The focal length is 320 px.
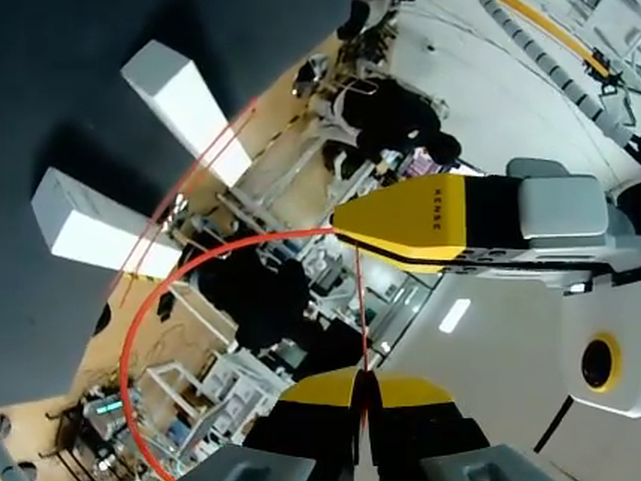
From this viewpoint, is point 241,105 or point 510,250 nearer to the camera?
point 510,250

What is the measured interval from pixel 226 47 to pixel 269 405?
186.72 inches

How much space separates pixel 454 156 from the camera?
1.672 m

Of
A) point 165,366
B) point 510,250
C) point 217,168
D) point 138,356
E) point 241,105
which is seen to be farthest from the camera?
point 165,366

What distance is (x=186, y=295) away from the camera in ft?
8.675

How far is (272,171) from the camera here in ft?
8.554

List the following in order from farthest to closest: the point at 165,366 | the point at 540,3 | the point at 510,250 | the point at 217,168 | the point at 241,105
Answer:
the point at 165,366 > the point at 540,3 > the point at 241,105 > the point at 217,168 > the point at 510,250

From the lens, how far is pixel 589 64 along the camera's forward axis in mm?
1041

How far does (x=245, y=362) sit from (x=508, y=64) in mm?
5193

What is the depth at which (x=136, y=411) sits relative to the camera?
7.832 feet

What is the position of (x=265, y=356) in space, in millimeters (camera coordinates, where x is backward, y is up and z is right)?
(-5852, -2256, -1133)

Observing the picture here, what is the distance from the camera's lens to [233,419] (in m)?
4.122

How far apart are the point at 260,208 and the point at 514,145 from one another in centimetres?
256.8

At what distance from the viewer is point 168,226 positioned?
5.719 ft

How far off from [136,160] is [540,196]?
54.6cm

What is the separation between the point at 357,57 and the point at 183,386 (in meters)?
4.475

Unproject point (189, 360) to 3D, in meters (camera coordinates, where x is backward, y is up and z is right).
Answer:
(-3.553, -1.503, -1.706)

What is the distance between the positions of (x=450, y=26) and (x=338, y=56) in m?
0.974

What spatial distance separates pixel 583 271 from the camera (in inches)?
4.25

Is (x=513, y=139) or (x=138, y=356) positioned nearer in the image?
(x=138, y=356)

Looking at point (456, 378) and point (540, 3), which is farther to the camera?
point (456, 378)

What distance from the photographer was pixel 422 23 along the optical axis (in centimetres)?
214.2

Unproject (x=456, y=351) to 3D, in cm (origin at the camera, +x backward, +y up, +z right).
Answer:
(-353.0, -142.5, 167.1)
